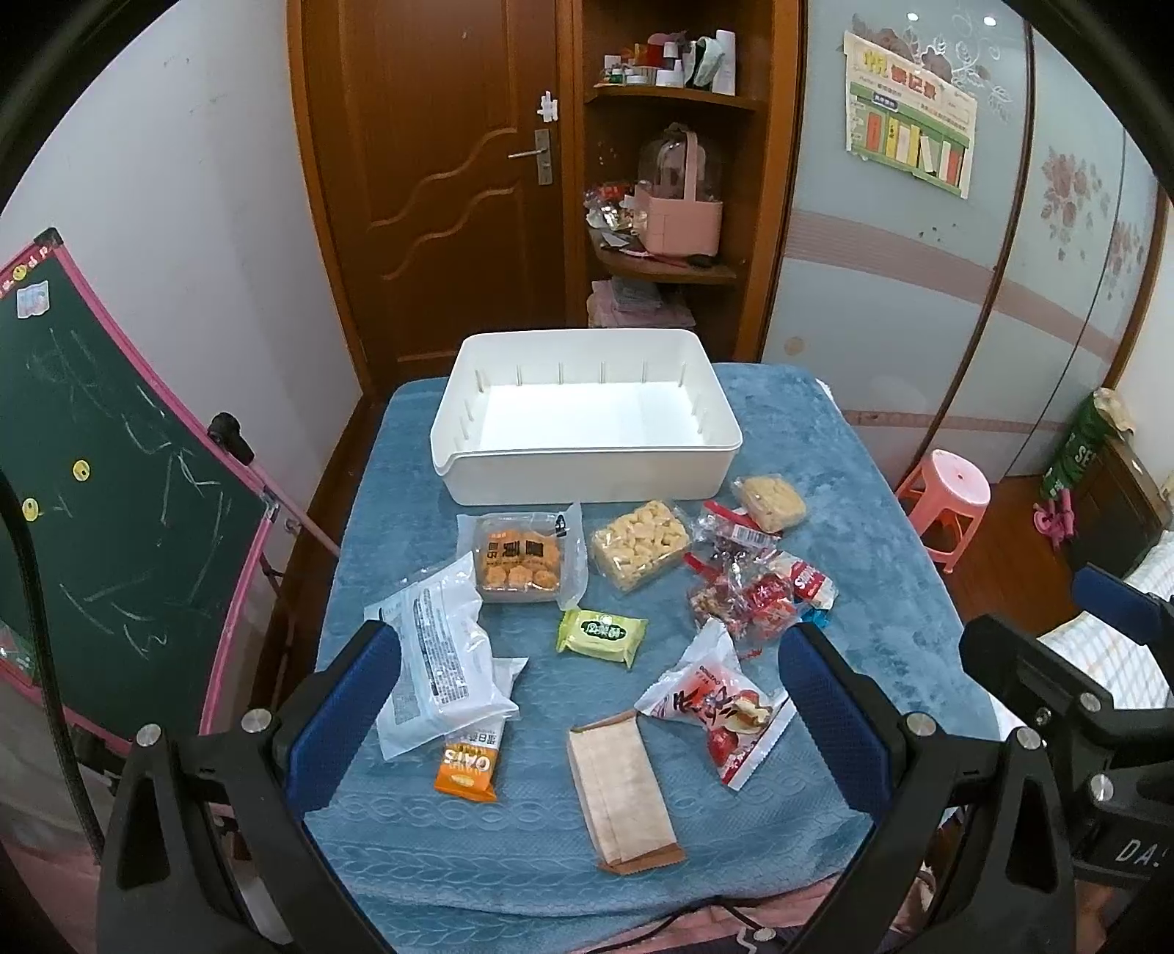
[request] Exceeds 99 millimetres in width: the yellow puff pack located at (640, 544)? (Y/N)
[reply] N.
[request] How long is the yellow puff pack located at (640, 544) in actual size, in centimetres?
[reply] 9.5 centimetres.
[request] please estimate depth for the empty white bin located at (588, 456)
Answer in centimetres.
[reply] It's roughly 41.8 centimetres from the lens.
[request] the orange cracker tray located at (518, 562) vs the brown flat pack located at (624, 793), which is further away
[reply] The orange cracker tray is farther.
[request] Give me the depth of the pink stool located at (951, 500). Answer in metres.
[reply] Somewhere near 0.981 metres.
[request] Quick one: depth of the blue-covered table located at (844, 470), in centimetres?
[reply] Roughly 52.0 centimetres from the viewpoint.
